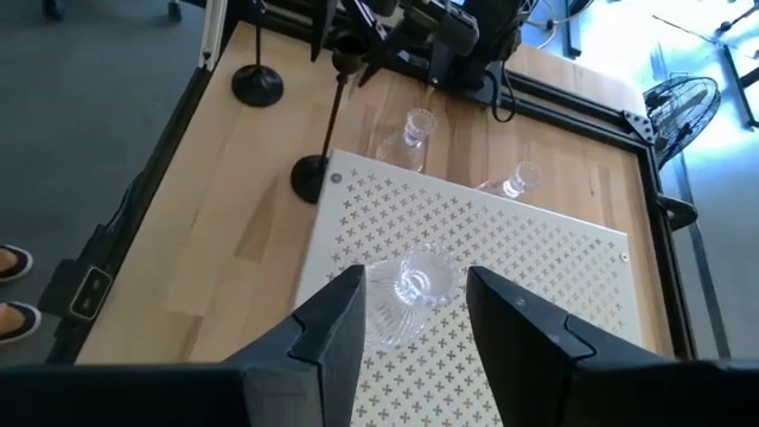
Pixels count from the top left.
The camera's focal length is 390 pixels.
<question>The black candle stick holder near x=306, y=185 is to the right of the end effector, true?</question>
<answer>No.</answer>
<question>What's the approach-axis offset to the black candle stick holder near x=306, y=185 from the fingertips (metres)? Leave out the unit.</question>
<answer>0.378</answer>
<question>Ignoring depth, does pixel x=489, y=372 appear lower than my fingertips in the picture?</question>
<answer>Yes.</answer>
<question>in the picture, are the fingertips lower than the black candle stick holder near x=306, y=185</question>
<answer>Yes.</answer>
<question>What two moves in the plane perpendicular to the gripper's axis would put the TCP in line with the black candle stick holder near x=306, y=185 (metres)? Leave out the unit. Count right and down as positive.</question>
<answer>-0.114, 0.084</answer>
